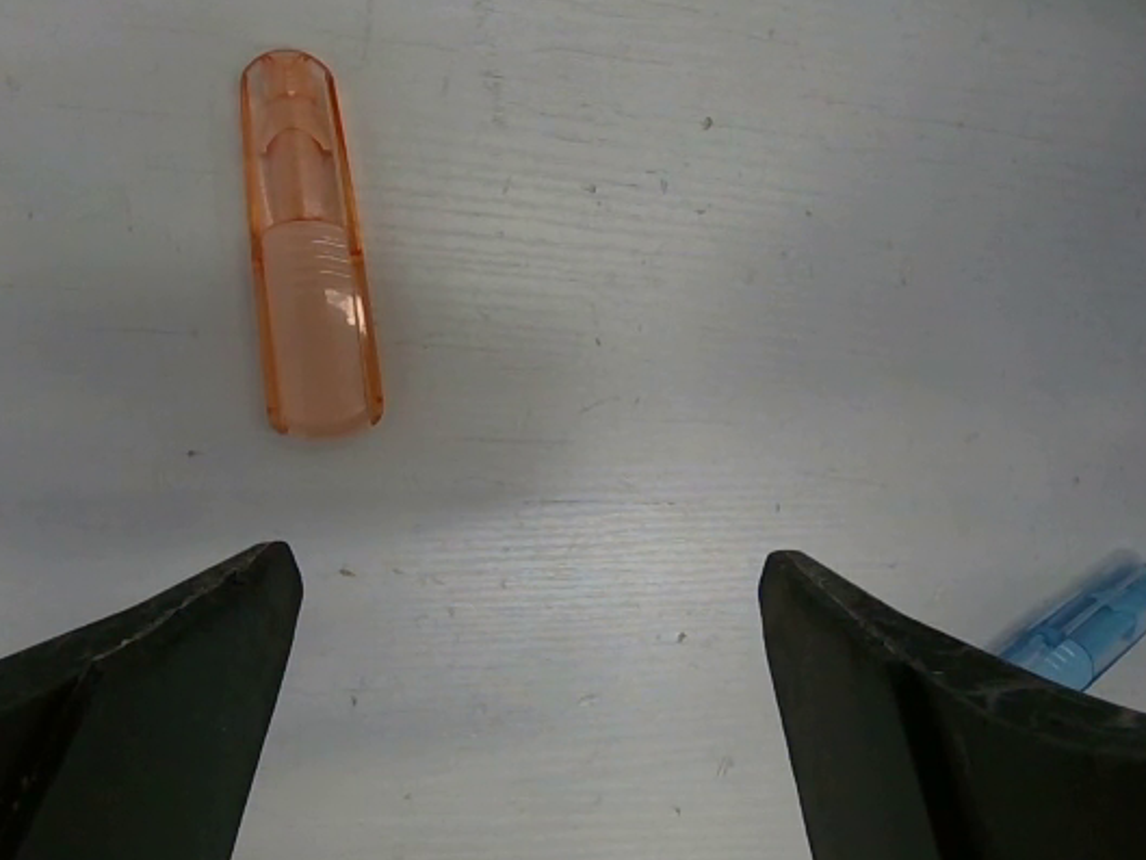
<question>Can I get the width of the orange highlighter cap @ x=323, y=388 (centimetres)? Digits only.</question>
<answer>2.4</answer>
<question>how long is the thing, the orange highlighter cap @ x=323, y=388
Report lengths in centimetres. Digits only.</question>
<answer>8.5</answer>
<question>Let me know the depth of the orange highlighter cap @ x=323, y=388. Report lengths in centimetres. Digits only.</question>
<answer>19.4</answer>
